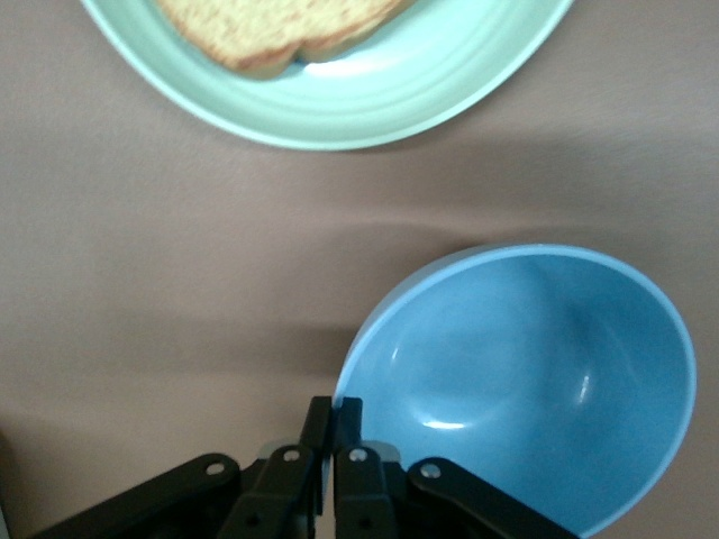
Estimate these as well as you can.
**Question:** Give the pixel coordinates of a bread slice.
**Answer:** (280,28)

